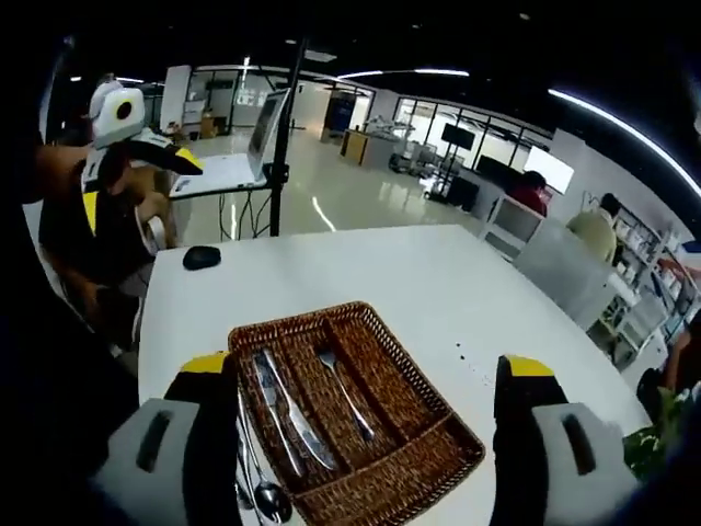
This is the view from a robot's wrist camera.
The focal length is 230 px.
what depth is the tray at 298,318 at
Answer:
361 millimetres
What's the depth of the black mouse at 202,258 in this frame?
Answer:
444 millimetres
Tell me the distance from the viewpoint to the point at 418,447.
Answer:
246 millimetres
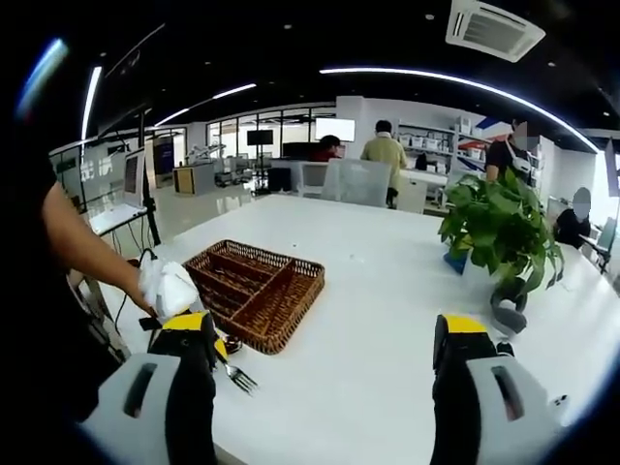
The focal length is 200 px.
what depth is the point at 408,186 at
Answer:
2660 millimetres
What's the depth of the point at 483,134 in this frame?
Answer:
3377 millimetres
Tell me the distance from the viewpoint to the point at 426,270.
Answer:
577 millimetres
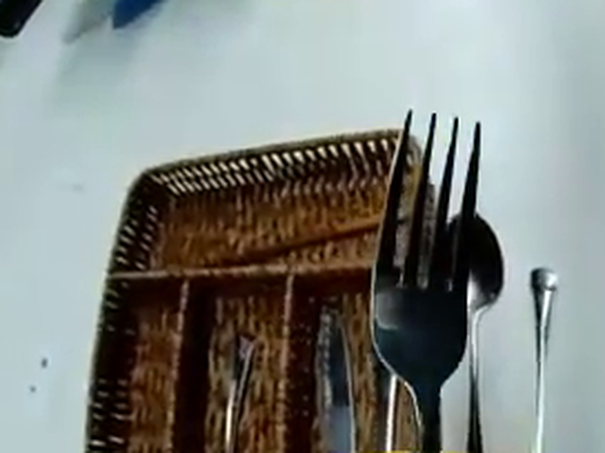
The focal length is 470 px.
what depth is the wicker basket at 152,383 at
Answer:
354 millimetres
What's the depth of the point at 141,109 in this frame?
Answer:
533 millimetres
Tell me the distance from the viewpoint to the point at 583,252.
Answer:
274 millimetres
